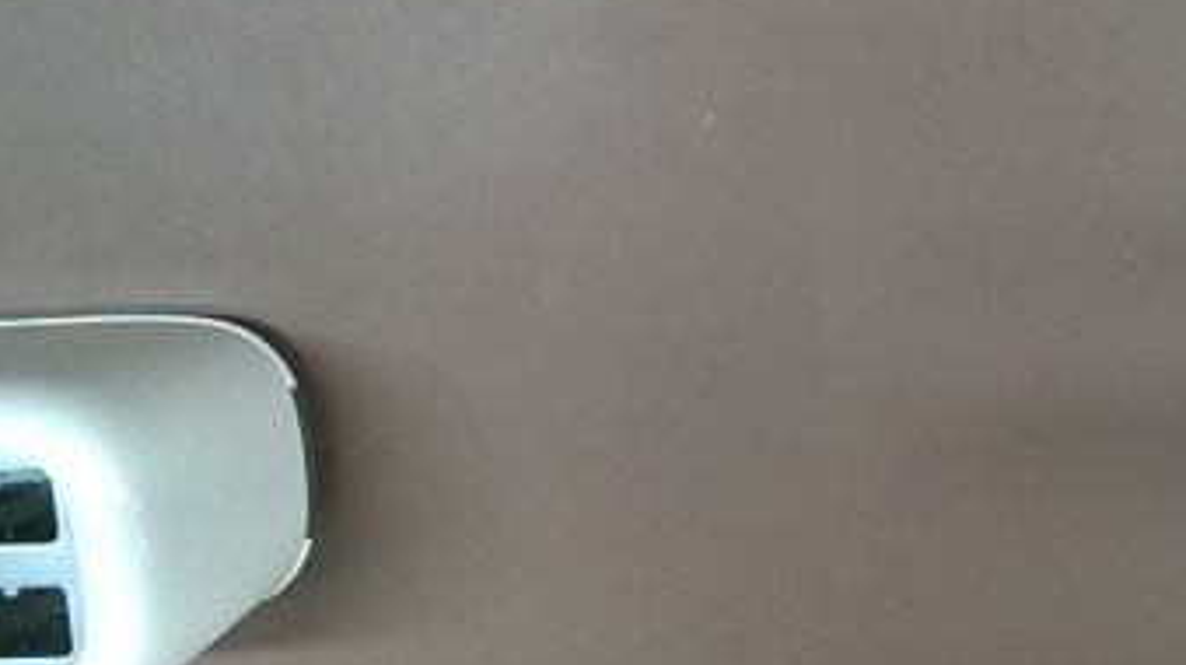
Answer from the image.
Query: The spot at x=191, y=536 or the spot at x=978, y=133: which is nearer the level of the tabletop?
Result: The spot at x=978, y=133.
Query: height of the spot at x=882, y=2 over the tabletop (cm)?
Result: 0.0 cm.
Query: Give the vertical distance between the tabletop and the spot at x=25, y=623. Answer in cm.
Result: 14.7 cm.
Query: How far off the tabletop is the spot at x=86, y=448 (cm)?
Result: 16.3 cm.
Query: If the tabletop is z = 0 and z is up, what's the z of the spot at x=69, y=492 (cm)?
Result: 16.7 cm.
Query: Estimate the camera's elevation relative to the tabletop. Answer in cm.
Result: 59.9 cm.
